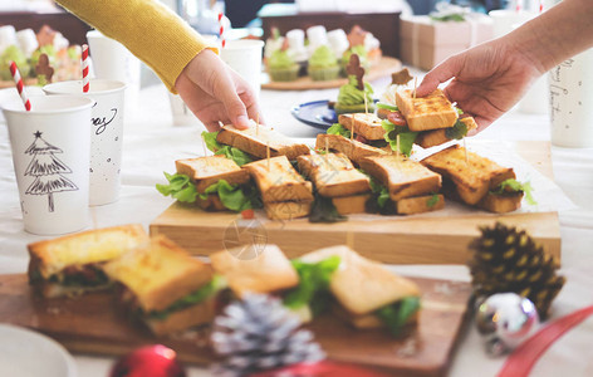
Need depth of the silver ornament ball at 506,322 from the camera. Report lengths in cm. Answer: Estimated at 68.6 centimeters.
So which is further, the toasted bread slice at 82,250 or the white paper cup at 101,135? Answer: The white paper cup, I'd say.
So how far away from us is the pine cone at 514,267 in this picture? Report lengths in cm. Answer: Maybe 72.9 centimeters.
